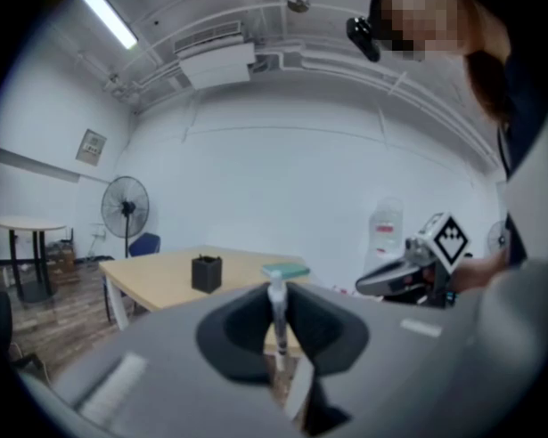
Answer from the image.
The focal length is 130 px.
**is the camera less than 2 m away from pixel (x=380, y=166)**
Yes

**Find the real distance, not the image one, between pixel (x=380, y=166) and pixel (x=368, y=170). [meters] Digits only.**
0.179

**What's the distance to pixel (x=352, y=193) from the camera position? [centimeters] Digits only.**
123.1

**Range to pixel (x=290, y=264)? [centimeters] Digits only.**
82.1

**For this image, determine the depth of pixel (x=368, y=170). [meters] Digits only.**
1.225

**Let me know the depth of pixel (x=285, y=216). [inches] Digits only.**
50.5

